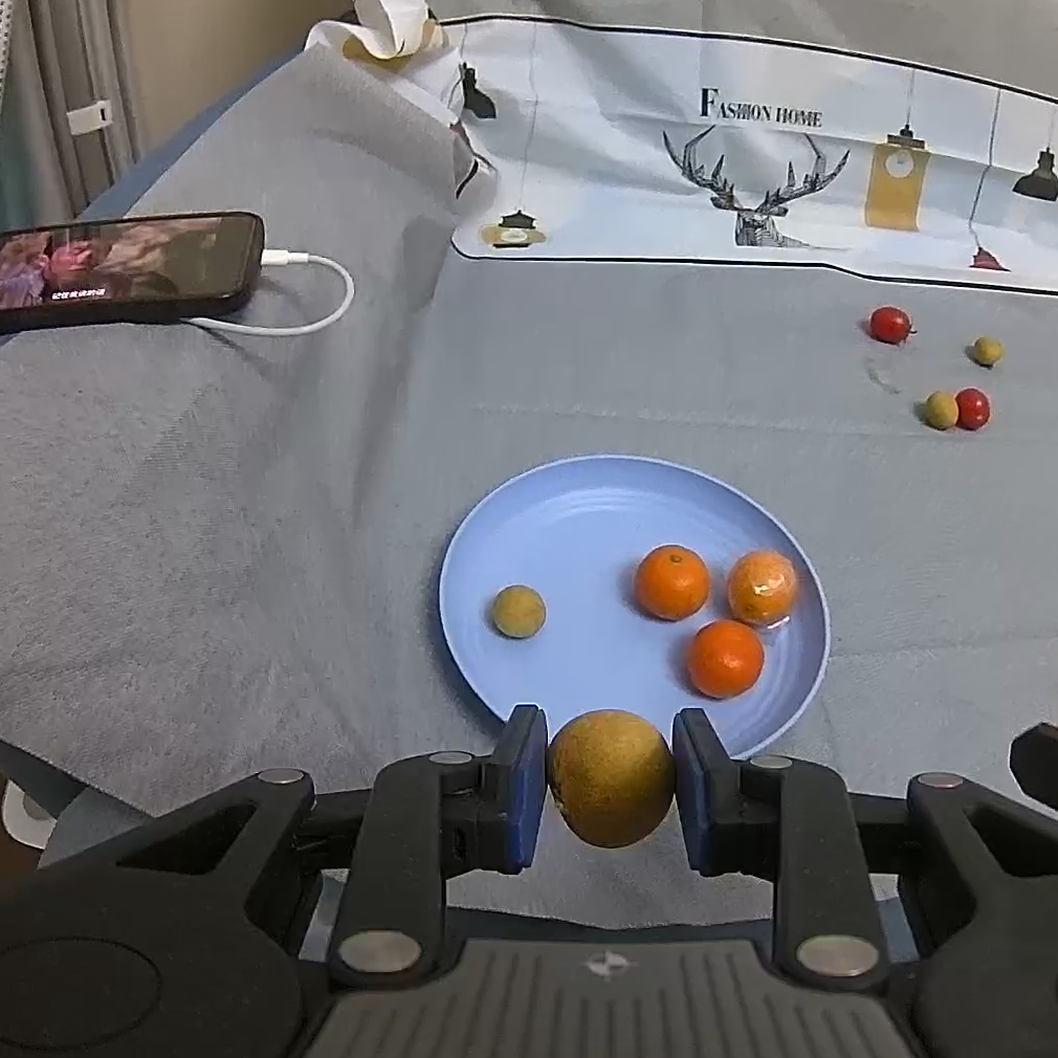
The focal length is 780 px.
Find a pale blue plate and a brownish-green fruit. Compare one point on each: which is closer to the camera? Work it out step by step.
Pale blue plate: pixel (532, 518), depth ≈ 42.7 cm
Brownish-green fruit: pixel (613, 777), depth ≈ 12.4 cm
Depths: 12.4 < 42.7
Closer to the camera: brownish-green fruit
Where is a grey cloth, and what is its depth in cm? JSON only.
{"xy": [218, 465], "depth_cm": 28.2}
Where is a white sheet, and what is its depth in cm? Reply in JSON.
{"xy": [846, 151], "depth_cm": 69.0}
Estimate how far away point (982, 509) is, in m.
0.498
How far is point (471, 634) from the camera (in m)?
0.372
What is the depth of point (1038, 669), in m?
0.413
